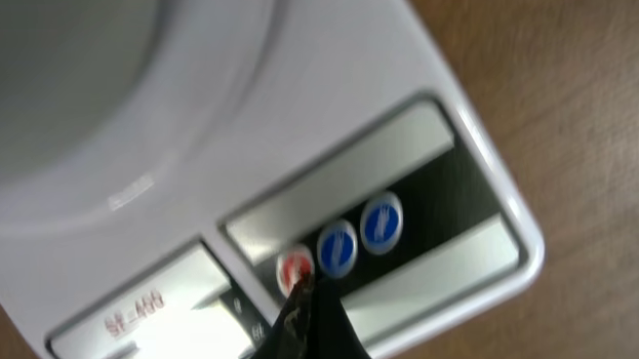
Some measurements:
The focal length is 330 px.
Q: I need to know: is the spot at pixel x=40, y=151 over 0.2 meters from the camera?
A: No.
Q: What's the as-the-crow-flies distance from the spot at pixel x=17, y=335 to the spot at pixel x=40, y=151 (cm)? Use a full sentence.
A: The distance from the spot at pixel x=17, y=335 to the spot at pixel x=40, y=151 is 10.8 centimeters.
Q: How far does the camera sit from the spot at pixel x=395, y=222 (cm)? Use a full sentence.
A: In this image, the depth of the spot at pixel x=395, y=222 is roughly 9.0 centimeters.
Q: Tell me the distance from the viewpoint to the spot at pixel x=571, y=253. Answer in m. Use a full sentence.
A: From the lens, the spot at pixel x=571, y=253 is about 0.102 meters away.
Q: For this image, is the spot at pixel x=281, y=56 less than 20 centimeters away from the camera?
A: Yes.
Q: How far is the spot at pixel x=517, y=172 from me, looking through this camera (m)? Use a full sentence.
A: The distance from the camera to the spot at pixel x=517, y=172 is 0.101 meters.
